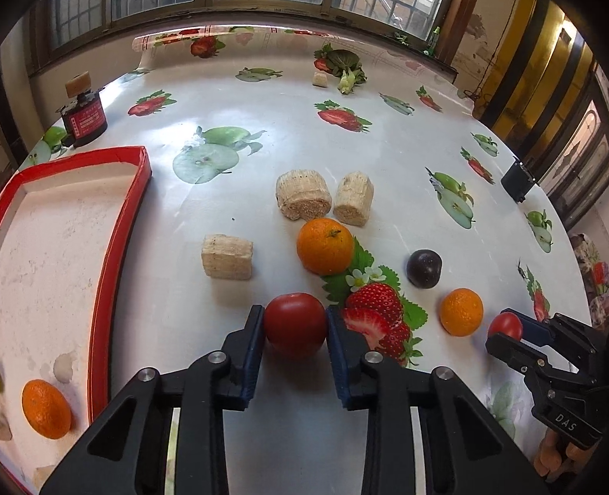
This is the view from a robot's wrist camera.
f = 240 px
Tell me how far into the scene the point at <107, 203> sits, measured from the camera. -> Seen from the camera, the point at <107, 203> lies at a depth of 14.2 cm.
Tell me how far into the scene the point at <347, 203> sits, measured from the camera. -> Seen from the camera, the point at <347, 203> lies at a depth of 15.9 cm.
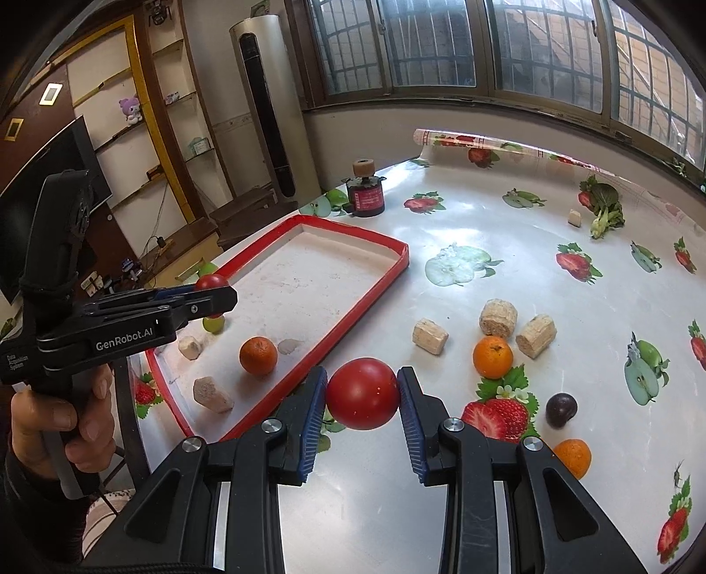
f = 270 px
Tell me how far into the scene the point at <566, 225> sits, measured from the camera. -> Seen from the camera, the point at <566, 225> lies at a depth of 34.2 cm.
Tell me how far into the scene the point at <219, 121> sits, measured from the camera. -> Seen from the camera, the point at <219, 121> lies at a depth of 154.2 cm.
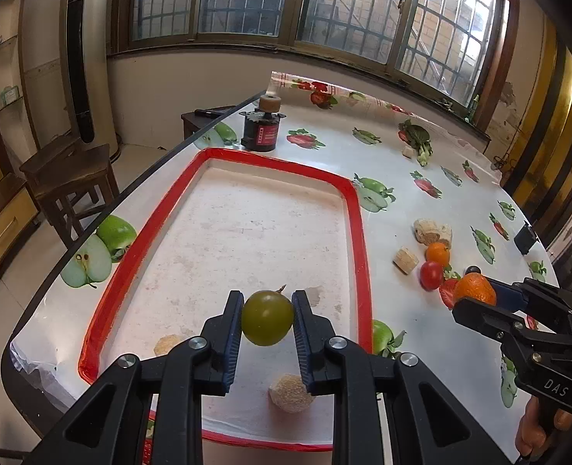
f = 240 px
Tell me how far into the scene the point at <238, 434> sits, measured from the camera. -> Seen from the camera, the point at <238, 434> lies at a depth of 11.9 cm.
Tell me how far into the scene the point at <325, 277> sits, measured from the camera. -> Seen from the camera, the point at <325, 277> lies at a depth of 22.7 cm.
